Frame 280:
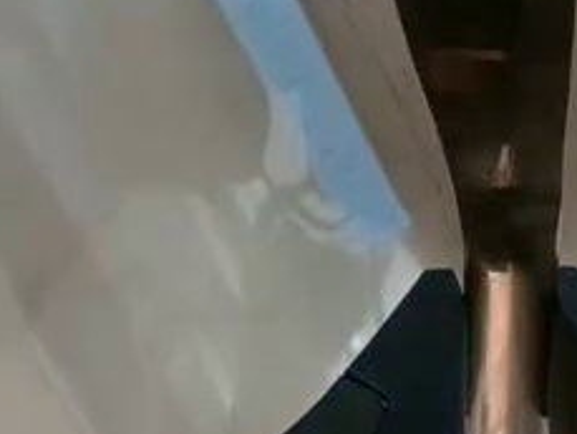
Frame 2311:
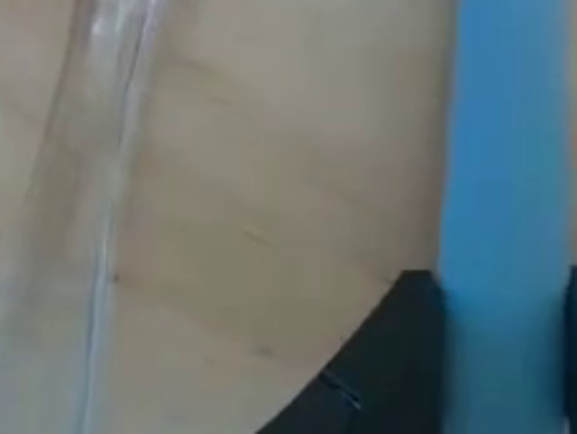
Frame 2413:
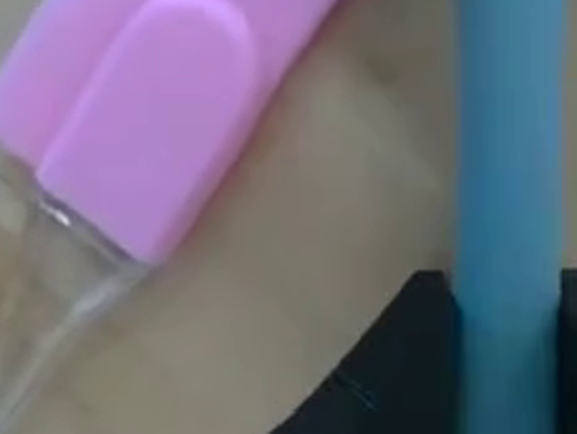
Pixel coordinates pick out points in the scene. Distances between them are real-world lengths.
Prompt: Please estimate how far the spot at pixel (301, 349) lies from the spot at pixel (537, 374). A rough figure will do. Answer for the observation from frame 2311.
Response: 31 mm

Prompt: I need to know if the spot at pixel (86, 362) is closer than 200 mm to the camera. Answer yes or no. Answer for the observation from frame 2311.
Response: yes

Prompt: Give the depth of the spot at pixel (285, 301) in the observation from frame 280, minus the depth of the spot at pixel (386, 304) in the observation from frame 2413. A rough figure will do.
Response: 24 mm

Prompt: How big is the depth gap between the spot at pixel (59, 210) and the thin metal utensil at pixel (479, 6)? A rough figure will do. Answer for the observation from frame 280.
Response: 30 mm

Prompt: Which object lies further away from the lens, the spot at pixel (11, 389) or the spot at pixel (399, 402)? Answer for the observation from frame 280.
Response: the spot at pixel (11, 389)

